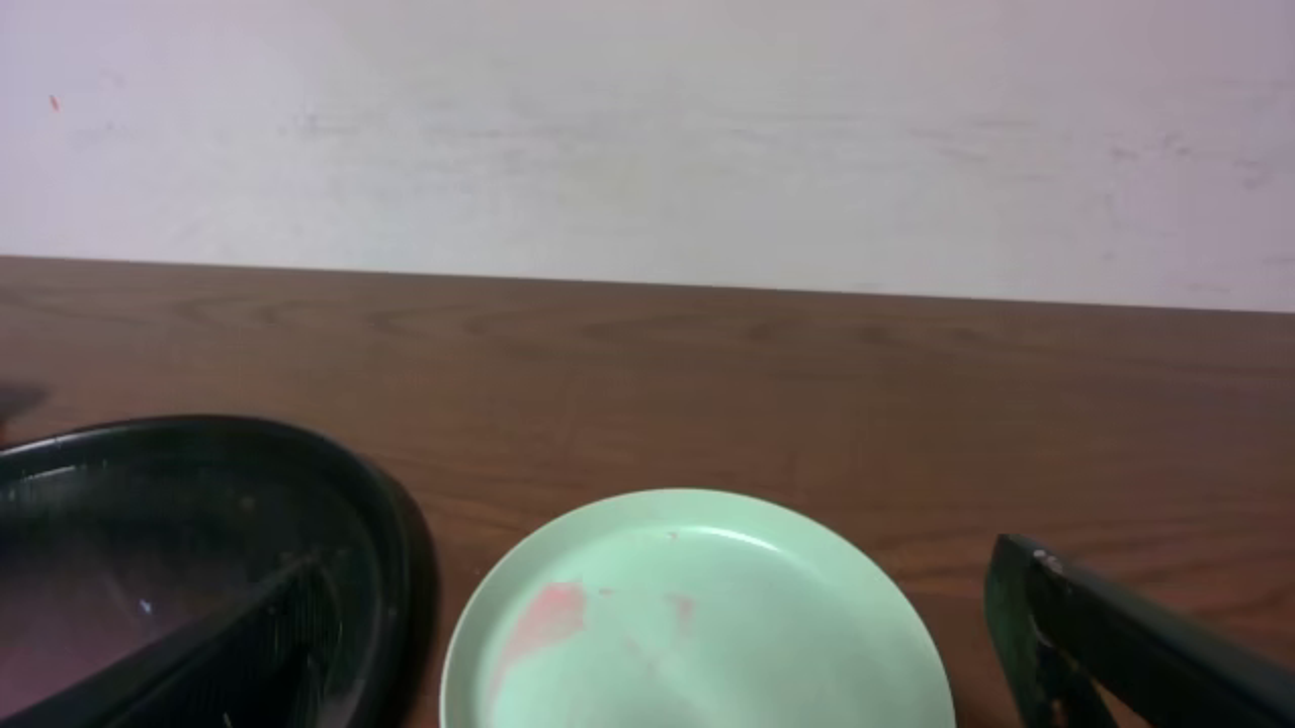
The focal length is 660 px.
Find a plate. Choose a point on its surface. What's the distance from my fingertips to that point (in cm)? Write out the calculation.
Where the fingertips would meet: at (640, 602), depth ≈ 9.5 cm
Plate: at (680, 609), depth ≈ 28.5 cm
Forward = object depth − fingertip depth = 28.5 − 9.5 = 19.0 cm
Right of the fingertips ≈ 1.7 cm
Down from the fingertips ≈ 7.3 cm
Straight-line distance = √(forward² + right² + down²) = √(19.0² + 1.7² + 7.3²) = 20.4 cm
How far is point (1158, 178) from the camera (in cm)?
51.4
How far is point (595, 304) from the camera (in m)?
0.59
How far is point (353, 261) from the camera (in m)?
0.66
